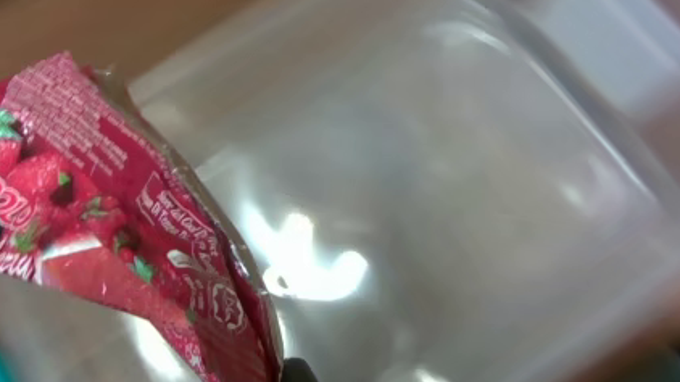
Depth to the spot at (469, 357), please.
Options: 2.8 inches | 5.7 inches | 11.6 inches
11.6 inches
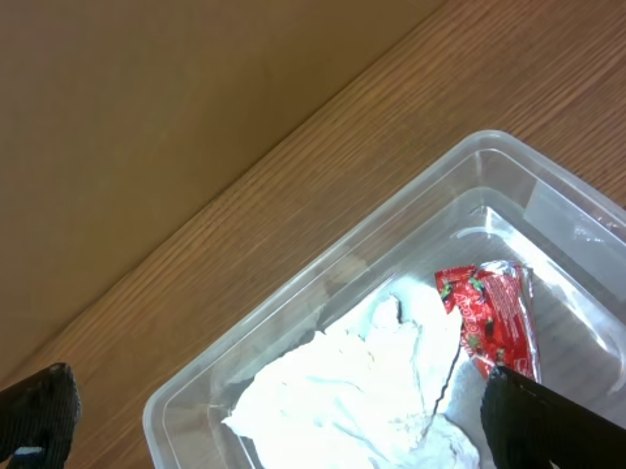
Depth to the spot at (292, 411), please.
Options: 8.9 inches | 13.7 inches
13.7 inches
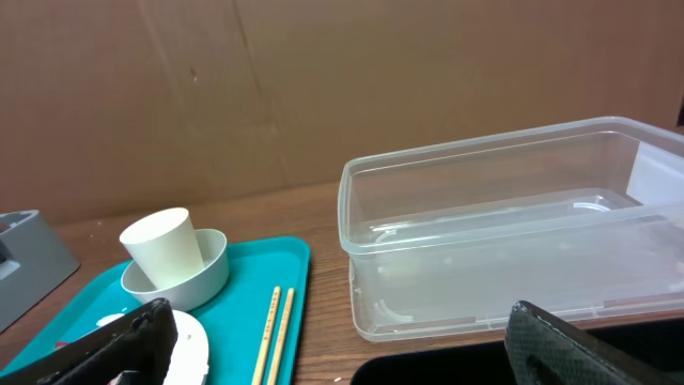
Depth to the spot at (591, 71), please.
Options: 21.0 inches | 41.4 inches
21.0 inches
